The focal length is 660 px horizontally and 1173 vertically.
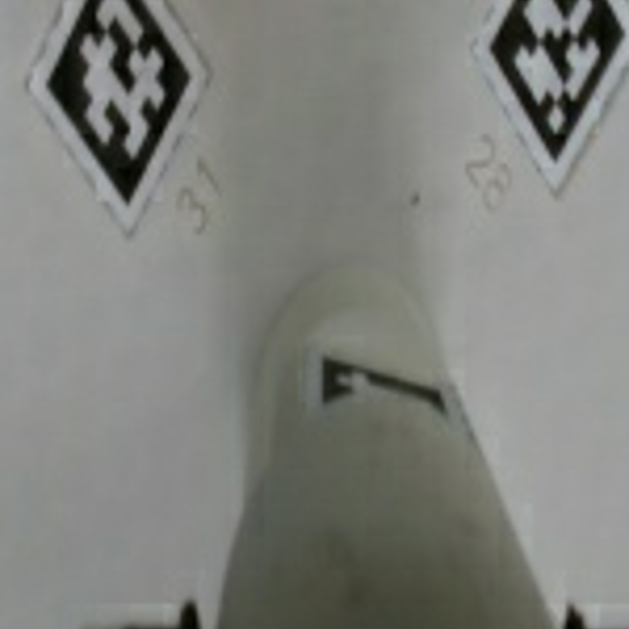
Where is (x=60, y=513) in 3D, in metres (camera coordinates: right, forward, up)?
(-0.055, 0.145, -0.024)

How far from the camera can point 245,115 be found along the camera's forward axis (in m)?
0.136

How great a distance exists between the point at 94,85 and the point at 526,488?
0.104 meters

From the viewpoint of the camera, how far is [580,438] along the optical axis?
0.482 ft

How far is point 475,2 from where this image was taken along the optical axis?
134 mm

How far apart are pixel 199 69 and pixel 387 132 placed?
0.039 m

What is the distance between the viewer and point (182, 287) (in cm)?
14.0

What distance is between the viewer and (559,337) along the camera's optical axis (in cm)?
14.4

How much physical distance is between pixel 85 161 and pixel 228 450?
0.045 meters

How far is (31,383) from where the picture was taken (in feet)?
0.464

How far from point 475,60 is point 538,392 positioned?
4.4 cm

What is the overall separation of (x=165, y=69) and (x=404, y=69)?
0.048m

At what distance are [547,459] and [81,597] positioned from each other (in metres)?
0.105

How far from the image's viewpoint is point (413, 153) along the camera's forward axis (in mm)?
138

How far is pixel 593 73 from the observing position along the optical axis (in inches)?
5.39

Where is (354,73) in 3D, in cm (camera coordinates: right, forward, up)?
(0.8, 13.5, 2.8)

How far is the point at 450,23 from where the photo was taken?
0.135 meters

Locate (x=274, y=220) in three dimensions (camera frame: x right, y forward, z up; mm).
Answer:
(-8, 139, 11)
